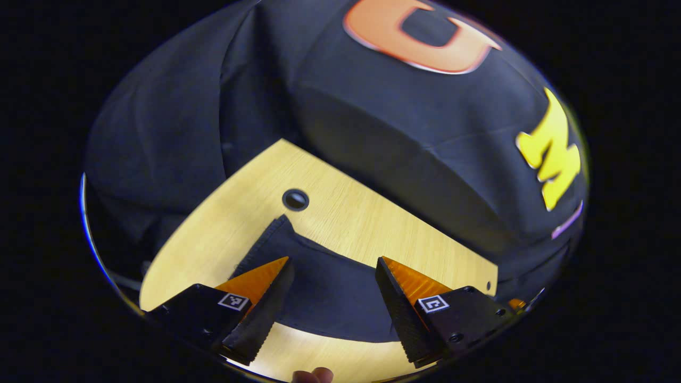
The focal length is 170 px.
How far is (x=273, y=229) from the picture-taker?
10.61 inches

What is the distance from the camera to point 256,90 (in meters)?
0.33

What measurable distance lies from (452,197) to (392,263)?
346 millimetres

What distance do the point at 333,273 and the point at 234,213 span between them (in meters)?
0.22

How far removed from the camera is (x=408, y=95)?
245 millimetres

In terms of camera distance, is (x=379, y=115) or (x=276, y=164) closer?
(x=379, y=115)

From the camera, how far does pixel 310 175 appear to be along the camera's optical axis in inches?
15.68

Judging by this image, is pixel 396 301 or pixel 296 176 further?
pixel 296 176

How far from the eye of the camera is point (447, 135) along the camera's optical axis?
0.887 ft

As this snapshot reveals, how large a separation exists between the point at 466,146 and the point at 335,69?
0.31m

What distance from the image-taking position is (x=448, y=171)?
1.052 ft

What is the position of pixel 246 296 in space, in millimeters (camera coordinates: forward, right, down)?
(74, -56, 69)

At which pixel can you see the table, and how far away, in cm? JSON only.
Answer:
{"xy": [372, 223], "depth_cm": 38.0}

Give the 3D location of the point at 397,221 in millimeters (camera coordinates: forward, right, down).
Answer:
(413, 146, 77)

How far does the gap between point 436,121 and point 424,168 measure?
0.12 m

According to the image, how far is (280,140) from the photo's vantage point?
42.8 centimetres

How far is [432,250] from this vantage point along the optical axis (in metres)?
0.40

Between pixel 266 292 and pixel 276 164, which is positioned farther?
pixel 276 164

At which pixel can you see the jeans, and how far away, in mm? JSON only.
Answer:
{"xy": [324, 287], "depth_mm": 243}
